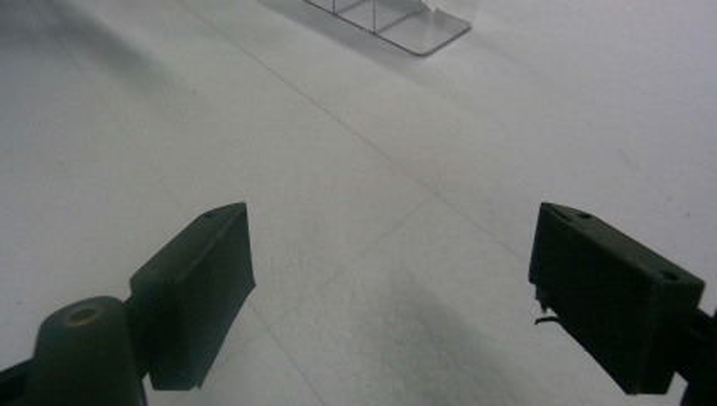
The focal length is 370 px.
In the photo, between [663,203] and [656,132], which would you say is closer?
[663,203]

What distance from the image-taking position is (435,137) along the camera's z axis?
19.5 centimetres

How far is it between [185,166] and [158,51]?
0.121m

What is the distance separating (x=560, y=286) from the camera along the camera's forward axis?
86 mm

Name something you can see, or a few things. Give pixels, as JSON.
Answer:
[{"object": "clear box", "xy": [398, 21]}]

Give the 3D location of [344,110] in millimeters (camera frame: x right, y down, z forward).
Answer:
(-8, -52, 210)

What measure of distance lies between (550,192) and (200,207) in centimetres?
16.4

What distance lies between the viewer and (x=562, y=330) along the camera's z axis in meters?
0.134

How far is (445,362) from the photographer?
129 millimetres

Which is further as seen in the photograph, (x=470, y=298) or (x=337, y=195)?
(x=337, y=195)

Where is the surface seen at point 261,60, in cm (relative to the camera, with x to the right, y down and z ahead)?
(-6.4, -9.4, 24.3)

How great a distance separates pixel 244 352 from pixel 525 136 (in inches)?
6.66

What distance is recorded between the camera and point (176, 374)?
67 millimetres

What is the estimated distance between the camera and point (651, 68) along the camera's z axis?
22.8cm

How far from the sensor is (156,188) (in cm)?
17.9

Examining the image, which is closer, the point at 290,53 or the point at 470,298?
the point at 470,298

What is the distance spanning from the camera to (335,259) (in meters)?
0.154

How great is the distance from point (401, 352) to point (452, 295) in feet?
0.099
